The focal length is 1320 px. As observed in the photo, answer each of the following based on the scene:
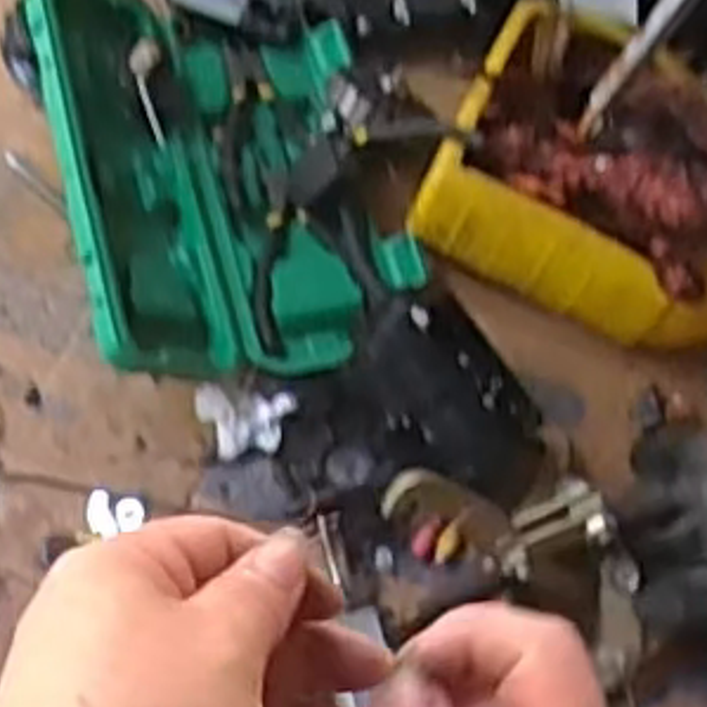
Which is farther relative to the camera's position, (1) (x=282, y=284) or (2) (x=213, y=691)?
(1) (x=282, y=284)

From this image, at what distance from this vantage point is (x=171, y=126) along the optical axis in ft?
2.879

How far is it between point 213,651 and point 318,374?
53.1cm

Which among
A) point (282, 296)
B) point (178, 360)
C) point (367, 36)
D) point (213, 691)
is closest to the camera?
point (213, 691)

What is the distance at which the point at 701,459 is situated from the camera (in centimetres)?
81.0

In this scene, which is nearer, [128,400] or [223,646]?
[223,646]

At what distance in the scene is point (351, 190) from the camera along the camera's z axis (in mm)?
860

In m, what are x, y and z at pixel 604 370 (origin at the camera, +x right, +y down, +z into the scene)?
(0.159, 0.011, 0.861)

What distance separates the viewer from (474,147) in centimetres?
82.1

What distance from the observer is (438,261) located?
34.47 inches

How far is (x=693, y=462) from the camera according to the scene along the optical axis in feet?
2.650

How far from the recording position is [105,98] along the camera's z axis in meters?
0.840

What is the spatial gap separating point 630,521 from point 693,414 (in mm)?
125

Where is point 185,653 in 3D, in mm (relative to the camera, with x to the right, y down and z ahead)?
(-38, 68, 295)

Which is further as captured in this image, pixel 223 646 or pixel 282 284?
pixel 282 284

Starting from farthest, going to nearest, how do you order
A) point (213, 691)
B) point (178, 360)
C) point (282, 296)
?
point (282, 296)
point (178, 360)
point (213, 691)

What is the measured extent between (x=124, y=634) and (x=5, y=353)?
549 mm

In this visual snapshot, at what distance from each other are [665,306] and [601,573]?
6.74 inches

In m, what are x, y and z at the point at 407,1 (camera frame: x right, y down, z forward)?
(0.037, -0.248, 0.941)

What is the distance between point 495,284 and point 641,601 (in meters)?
0.228

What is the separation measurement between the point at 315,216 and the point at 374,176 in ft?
0.155

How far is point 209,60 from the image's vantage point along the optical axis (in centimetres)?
91.2

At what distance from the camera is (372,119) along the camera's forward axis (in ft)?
2.869
